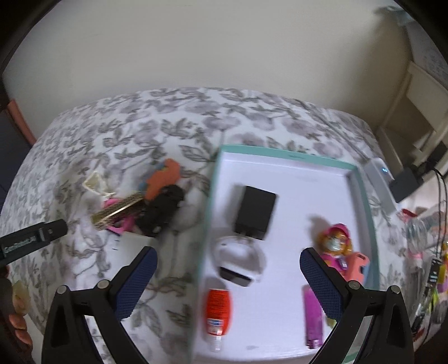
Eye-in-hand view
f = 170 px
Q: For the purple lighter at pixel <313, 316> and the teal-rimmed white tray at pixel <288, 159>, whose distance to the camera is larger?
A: The teal-rimmed white tray.
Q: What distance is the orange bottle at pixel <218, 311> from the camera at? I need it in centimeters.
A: ~14.6cm.
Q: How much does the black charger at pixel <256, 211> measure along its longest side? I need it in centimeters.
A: ~5.7cm.
